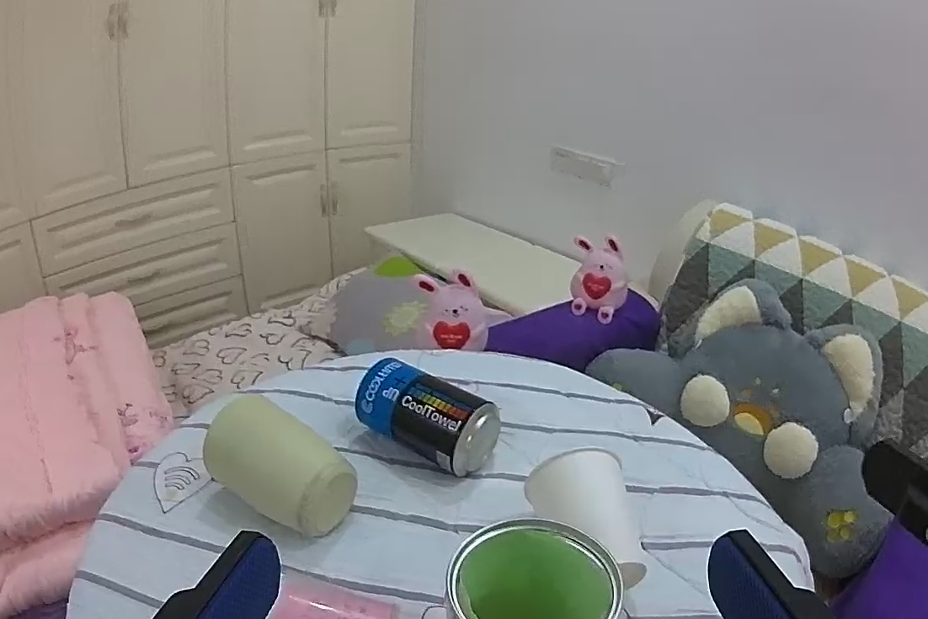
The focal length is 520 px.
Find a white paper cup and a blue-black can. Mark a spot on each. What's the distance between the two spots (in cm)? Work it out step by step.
White paper cup: at (587, 506), depth ≈ 31.7 cm
Blue-black can: at (427, 413), depth ≈ 39.6 cm
Difference in the image plane ≈ 12.2 cm
Depth difference = 39.6 − 31.7 = 7.9 cm
Straight-line distance = √(difference in the image plane² + depth difference²) = √(12.2² + 7.9²) = 14.5 cm
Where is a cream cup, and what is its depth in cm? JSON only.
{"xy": [280, 464], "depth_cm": 32.8}
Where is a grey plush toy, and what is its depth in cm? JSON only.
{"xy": [781, 422], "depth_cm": 76.1}
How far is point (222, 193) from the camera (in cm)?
161.8
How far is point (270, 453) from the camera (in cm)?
33.2
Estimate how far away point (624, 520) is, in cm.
31.5
